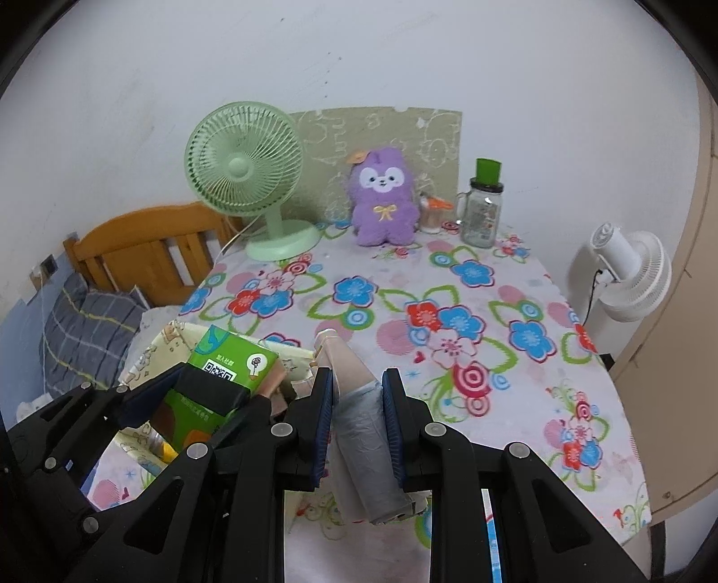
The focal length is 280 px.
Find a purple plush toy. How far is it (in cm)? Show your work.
Position in the image: (385, 213)
Edges: (352, 202), (412, 194)
Size in pixels = √((412 − 352)² + (202 − 194)²) = 61 px
Physical size ≈ 12.6 cm
Depth = focal length × physical size / size in pixels = 280 × 12.6 / 61 = 57.8 cm
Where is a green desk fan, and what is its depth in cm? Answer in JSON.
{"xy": [242, 154], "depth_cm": 37.0}
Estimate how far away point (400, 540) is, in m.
0.180
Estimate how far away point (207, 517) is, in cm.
4.9
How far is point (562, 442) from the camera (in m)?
0.224
